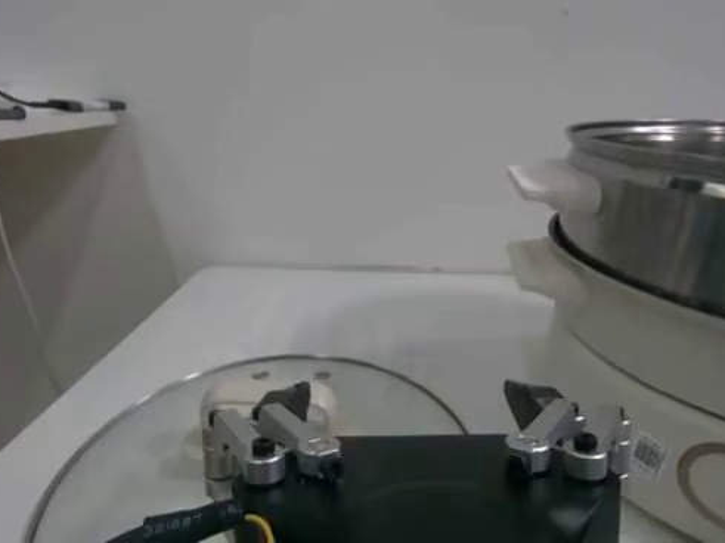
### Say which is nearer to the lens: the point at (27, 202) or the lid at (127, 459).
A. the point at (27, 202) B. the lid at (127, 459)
B.

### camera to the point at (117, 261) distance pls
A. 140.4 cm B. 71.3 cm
B.

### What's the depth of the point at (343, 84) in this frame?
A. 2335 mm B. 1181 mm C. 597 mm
C.

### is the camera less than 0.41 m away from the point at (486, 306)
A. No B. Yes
A.

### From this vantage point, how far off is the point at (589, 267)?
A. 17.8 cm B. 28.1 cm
B.

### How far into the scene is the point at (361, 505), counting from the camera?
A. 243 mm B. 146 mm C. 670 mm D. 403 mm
B.

